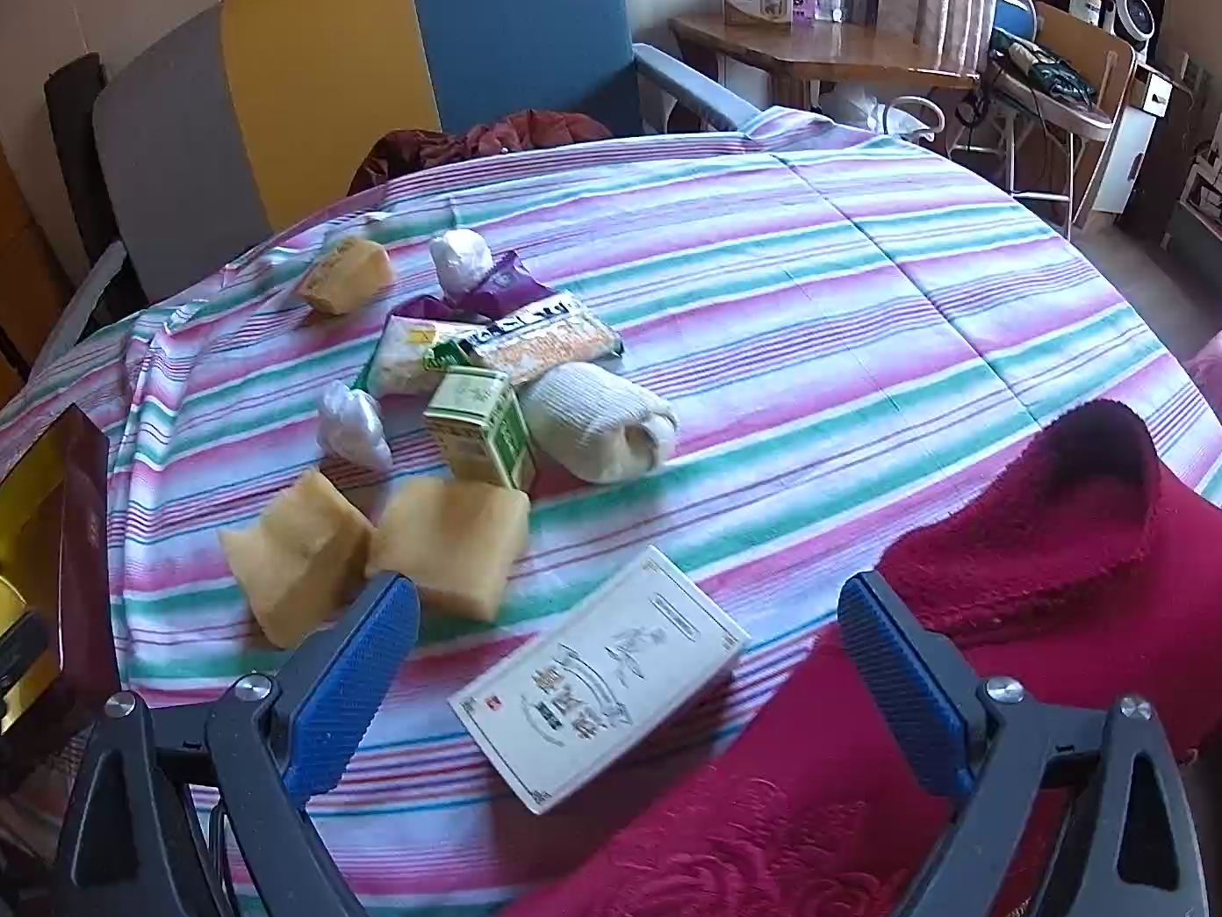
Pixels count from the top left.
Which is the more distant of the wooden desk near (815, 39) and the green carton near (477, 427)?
wooden desk
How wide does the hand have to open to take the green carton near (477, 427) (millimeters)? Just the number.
42
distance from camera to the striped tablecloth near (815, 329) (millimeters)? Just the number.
343
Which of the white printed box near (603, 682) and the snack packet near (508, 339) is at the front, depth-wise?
white printed box
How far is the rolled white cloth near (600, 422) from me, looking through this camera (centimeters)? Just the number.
25.1
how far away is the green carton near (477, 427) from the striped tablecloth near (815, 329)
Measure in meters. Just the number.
0.234
